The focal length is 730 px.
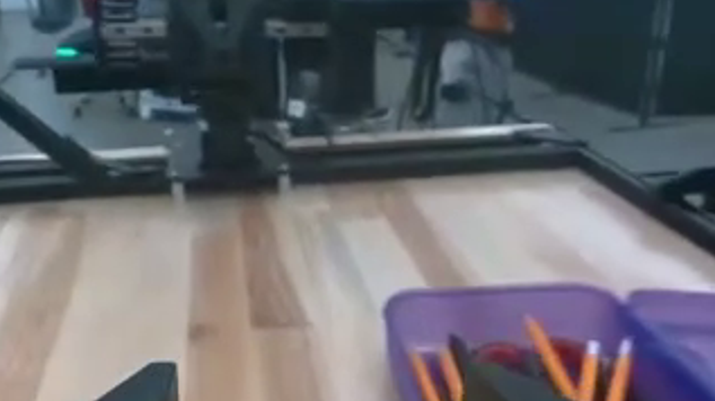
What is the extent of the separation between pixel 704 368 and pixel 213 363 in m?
0.287

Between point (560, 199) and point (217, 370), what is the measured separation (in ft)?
1.338

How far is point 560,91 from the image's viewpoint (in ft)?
12.602

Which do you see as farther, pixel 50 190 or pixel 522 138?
pixel 522 138

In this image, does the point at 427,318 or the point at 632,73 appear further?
the point at 632,73

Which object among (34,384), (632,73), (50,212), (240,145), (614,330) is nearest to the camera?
(34,384)

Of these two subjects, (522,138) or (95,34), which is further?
(522,138)

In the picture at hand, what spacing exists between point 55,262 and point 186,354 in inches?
7.48

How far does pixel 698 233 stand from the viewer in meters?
0.621

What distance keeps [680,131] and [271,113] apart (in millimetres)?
2931

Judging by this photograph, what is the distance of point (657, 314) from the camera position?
18.49 inches

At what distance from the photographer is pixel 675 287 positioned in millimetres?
547

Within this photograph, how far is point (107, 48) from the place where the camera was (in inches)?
21.26

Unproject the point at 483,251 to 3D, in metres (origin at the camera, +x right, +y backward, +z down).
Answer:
(0.098, -0.603, 0.042)

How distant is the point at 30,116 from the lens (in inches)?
26.06

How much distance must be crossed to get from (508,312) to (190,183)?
0.378 meters

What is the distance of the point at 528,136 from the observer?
85.3 cm

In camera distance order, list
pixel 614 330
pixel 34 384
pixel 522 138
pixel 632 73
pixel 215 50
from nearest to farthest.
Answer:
pixel 34 384 → pixel 614 330 → pixel 215 50 → pixel 522 138 → pixel 632 73

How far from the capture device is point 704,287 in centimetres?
54.7

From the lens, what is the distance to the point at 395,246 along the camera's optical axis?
606 millimetres

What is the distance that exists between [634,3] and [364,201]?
299.8 centimetres

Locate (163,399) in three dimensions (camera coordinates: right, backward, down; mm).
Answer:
(-24, -87, 25)

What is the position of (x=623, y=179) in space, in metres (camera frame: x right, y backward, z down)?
(0.246, -0.733, -0.018)
